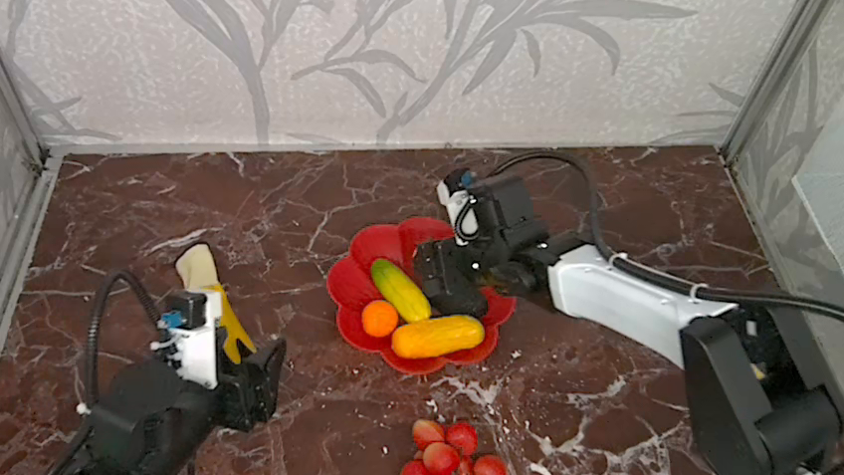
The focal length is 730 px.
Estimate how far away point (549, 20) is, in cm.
109.5
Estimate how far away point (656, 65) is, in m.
1.17
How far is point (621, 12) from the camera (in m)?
1.08
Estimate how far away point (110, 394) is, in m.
0.59
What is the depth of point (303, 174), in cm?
121.2
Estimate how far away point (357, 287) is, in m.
1.04
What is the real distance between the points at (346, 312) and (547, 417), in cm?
29.3
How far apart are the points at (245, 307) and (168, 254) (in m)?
0.15
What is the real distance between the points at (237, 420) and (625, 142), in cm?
86.1
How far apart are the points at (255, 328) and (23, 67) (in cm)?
54.7
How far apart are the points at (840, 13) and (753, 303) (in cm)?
70.1
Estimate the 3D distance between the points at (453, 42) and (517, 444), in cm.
59.1
